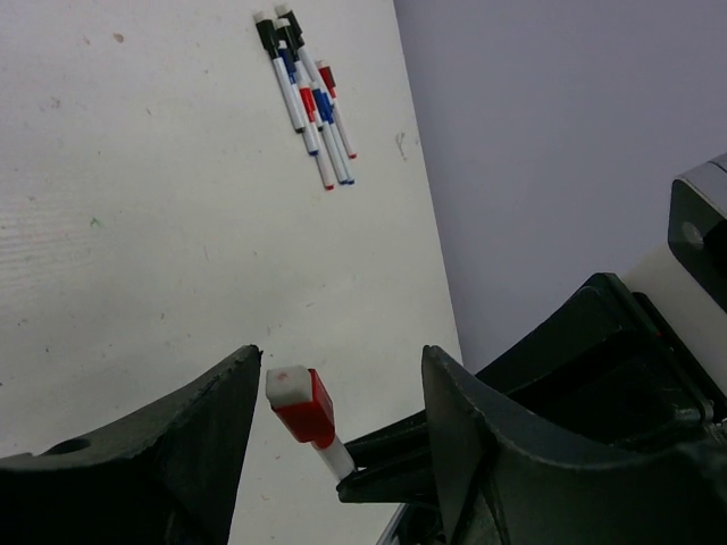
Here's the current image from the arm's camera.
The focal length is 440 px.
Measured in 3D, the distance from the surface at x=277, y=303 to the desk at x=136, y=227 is 5 inches.
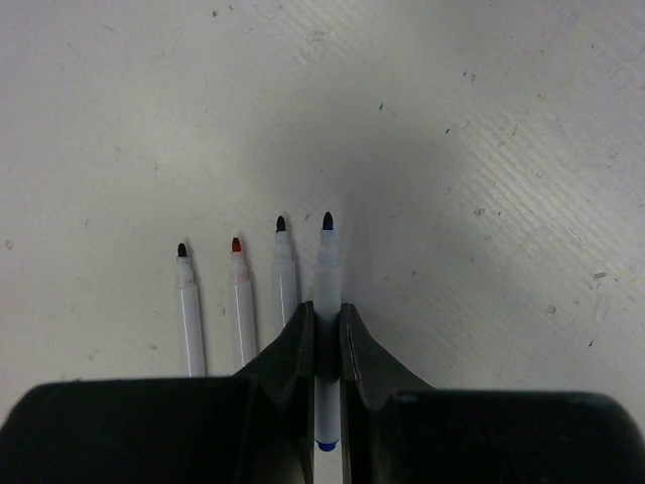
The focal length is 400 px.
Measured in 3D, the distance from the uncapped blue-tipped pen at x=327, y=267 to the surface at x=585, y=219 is 3 inches.
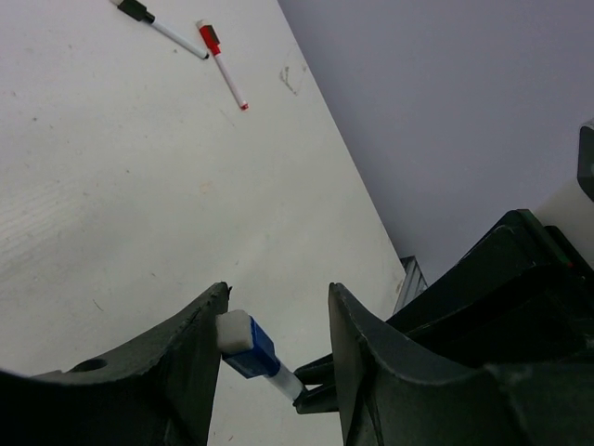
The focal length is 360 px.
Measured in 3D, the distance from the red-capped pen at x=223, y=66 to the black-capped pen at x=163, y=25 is 3 inches.
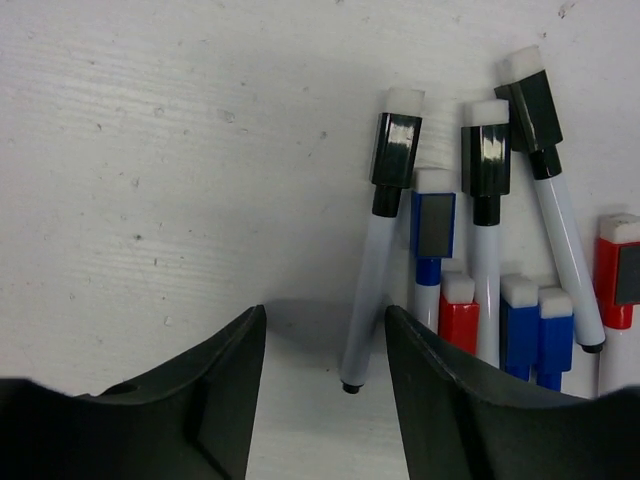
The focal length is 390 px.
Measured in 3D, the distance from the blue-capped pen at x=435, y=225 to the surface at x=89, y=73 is 5 inches.
